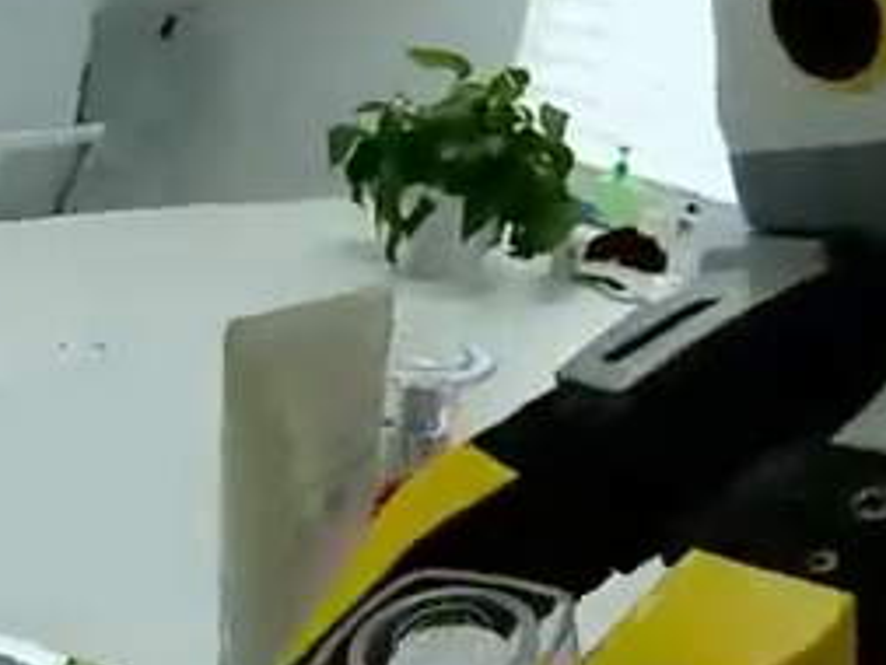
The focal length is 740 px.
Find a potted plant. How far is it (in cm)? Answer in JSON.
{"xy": [457, 173], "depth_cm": 94.9}
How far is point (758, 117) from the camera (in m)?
0.129
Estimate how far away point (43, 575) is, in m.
0.304
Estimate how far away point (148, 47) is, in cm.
295.4
